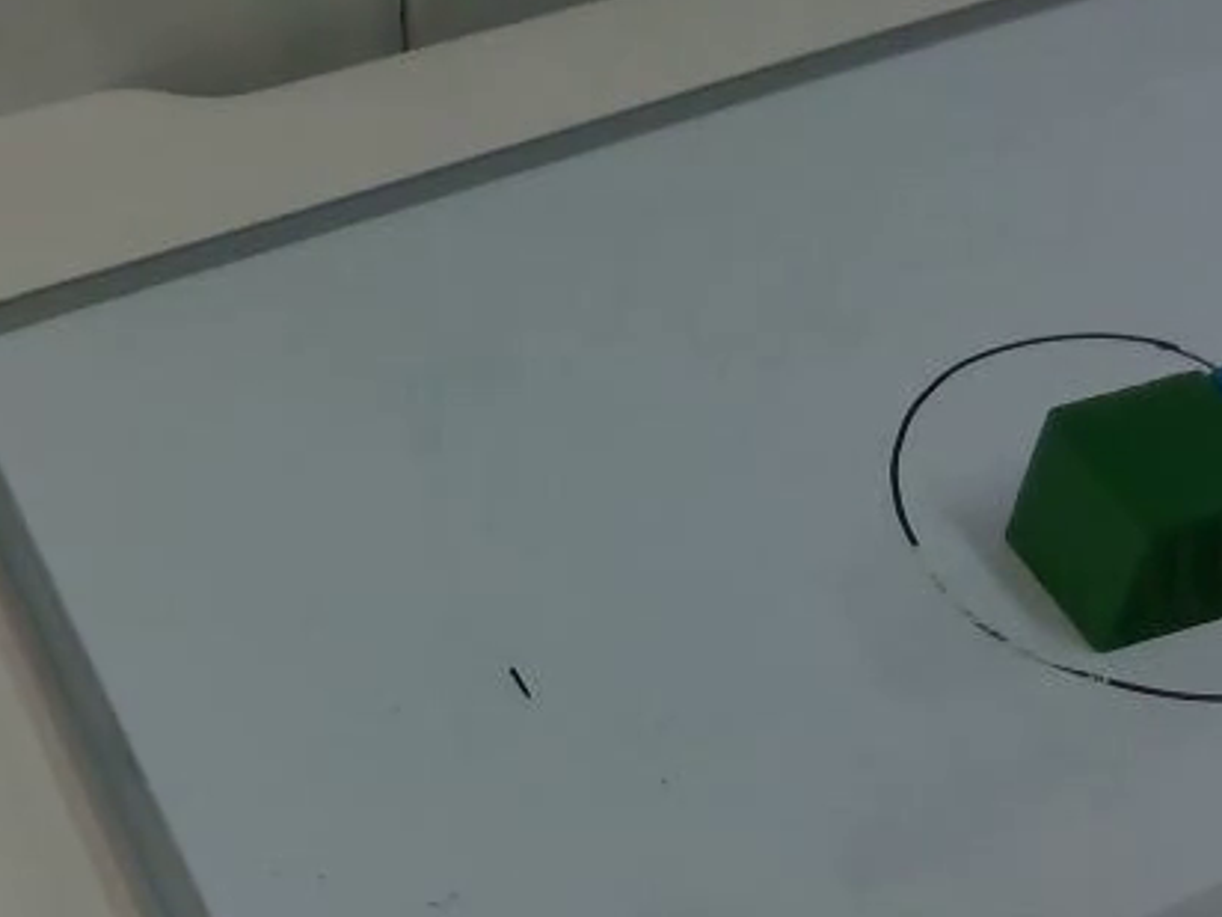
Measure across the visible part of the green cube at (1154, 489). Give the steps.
Physical size ≈ 6.8 cm
Endpoints: (1125, 388), (1193, 625)
Size in the image = √((1193 - 1125)² + (625 - 388)²) = 247 px
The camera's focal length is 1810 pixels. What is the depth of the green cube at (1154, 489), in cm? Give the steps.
Depth = focal length · physical size / size in the image = 1810 · 6.8 / 247 = 49.8 cm
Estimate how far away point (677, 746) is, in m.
0.49
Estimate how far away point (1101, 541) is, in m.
0.49
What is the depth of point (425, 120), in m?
0.71
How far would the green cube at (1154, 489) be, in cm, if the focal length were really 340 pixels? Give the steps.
Depth = focal length · physical size / size in the image = 340 · 6.8 / 247 = 9.4 cm
